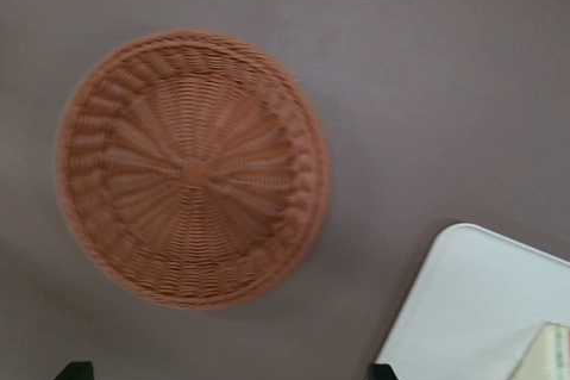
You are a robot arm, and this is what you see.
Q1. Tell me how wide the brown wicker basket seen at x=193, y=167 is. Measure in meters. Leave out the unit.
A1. 0.289

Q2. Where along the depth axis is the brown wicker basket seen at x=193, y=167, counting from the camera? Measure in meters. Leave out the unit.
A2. 0.522

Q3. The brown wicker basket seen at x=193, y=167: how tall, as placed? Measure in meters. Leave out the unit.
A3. 0.060

